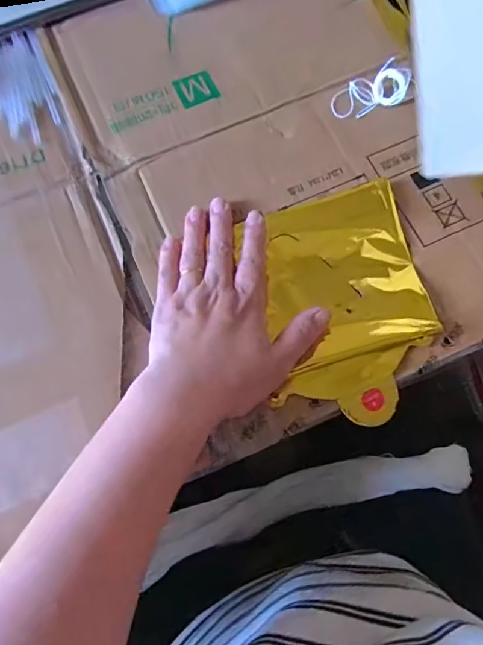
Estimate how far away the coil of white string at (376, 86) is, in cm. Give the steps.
Edges: (332, 114), (412, 73)
True span: about 7.4 cm
Span in the image = sqrt((412 - 332)^2 + (114 - 73)^2) = 90 px
Focal length: about 460 px
Depth = focal length * true span / span in the image = 460 * 7.4 / 90 = 37.8 cm
